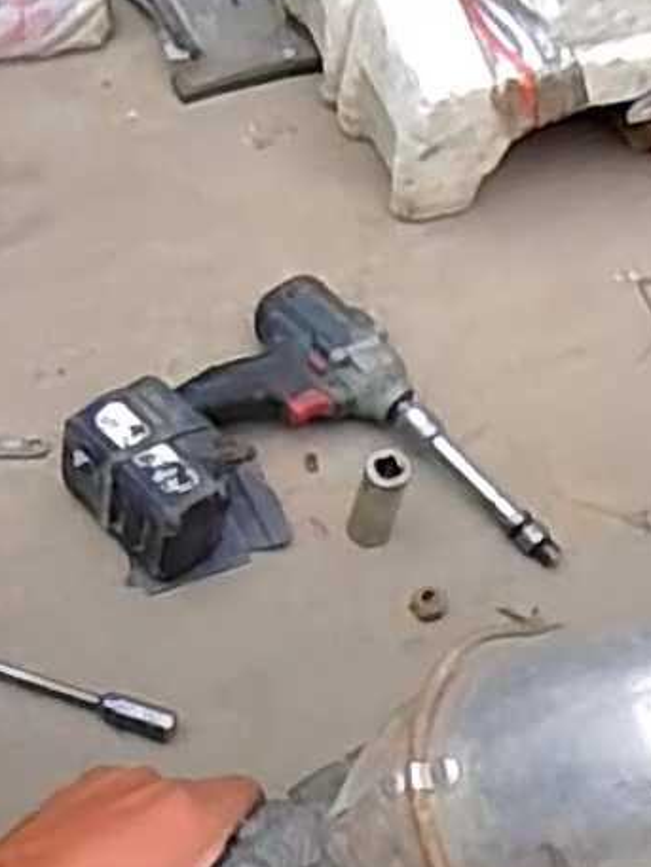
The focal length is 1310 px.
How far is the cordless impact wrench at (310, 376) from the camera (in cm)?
86.2
